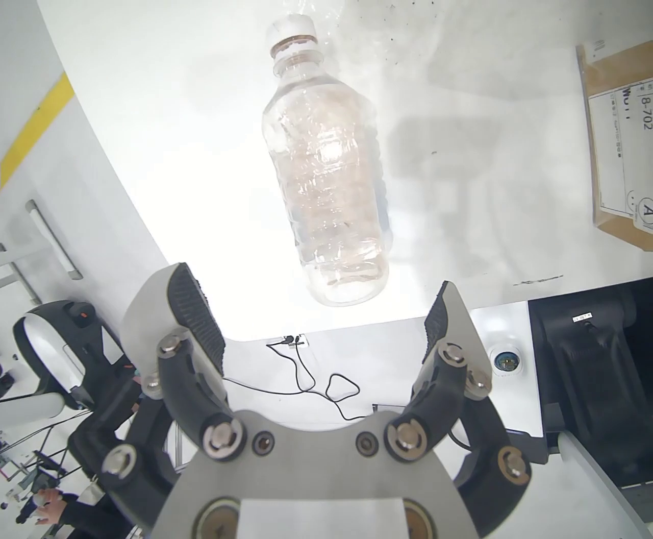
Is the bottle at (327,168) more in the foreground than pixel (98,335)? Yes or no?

Yes

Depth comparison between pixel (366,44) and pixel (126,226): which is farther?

pixel (126,226)

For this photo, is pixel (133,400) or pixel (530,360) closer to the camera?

pixel (530,360)

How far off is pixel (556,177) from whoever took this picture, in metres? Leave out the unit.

0.162

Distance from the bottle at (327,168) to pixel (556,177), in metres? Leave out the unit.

0.165

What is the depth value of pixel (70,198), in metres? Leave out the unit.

1.090

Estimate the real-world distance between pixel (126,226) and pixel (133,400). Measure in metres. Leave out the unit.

0.916

